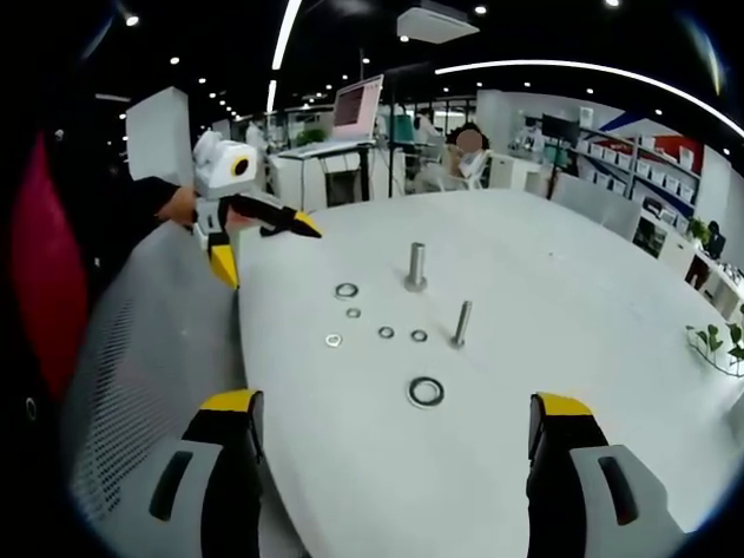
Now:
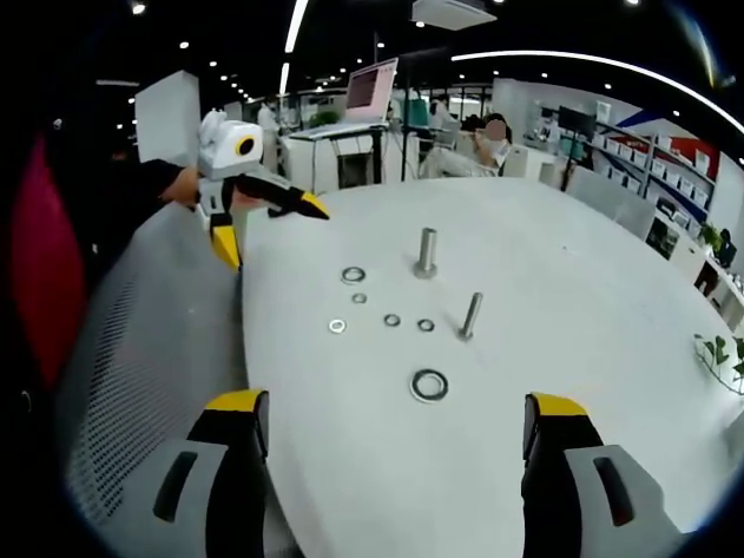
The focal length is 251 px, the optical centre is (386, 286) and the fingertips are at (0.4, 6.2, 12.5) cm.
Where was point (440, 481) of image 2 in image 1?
[441, 484]
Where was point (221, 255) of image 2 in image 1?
[219, 274]
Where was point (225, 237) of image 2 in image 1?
[223, 256]
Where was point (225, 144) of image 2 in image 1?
[221, 164]
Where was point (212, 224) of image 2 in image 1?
[210, 243]
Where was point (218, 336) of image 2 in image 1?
[217, 356]
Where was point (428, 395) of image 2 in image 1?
[424, 401]
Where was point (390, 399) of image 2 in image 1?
[386, 408]
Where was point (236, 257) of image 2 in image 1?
[234, 276]
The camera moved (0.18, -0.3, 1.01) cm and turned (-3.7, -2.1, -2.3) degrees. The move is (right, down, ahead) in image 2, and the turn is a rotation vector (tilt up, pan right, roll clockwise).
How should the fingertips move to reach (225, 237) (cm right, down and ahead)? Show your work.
Same point in image 1: (223, 256)
Lens distortion: too large to triangulate
Depth ≈ 19.6 cm
Right of the camera ≈ -15.0 cm
Down from the camera ≈ -4.5 cm
From the fingertips = (right, down, depth) - fingertips = (-15.0, -4.5, 19.6) - (0.4, 6.2, 12.5) = (-15.4, -10.7, 7.1) cm
Between the fingers? no
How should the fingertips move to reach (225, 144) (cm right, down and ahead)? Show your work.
Same point in image 1: (221, 164)
Lens distortion: too large to triangulate
Depth ≈ 18.4 cm
Right of the camera ≈ -16.3 cm
Down from the camera ≈ -14.3 cm
From the fingertips = (right, down, depth) - fingertips = (-16.3, -14.3, 18.4) - (0.4, 6.2, 12.5) = (-16.7, -20.5, 5.9) cm
Between the fingers? no
